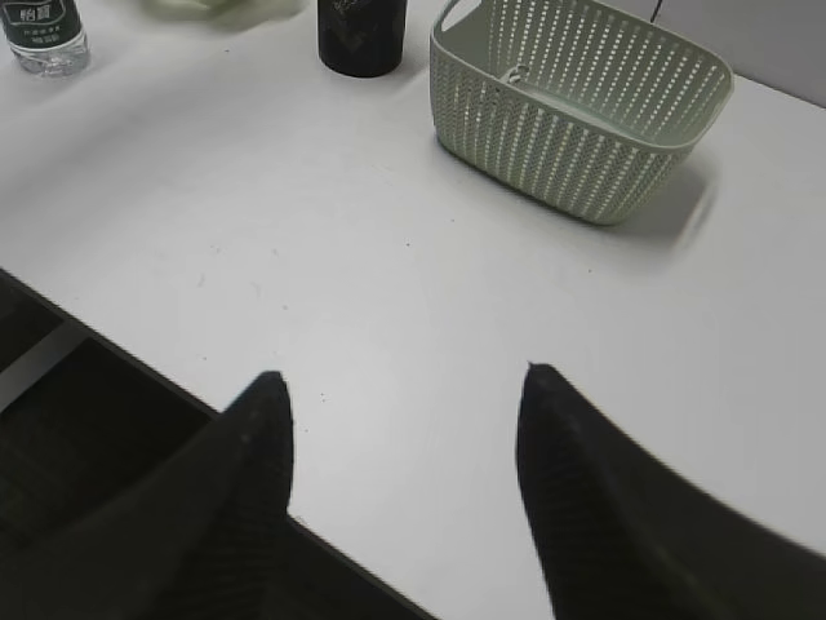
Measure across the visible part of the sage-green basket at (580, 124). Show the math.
Real span ≈ 19.6 cm
Opposite edges: (433, 29), (687, 156)
Span in pixels = sqrt((687 - 433)^2 + (156 - 29)^2) = 284 px
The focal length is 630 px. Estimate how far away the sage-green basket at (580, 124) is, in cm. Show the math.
Distance from the camera = focal length * real span / span in pixels = 630 * 19.6 / 284 = 43.5 cm
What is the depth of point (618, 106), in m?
0.53
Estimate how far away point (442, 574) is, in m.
0.31
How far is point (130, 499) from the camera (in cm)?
7.7
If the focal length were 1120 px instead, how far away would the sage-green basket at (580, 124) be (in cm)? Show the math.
Distance from the camera = focal length * real span / span in pixels = 1120 * 19.6 / 284 = 77.3 cm
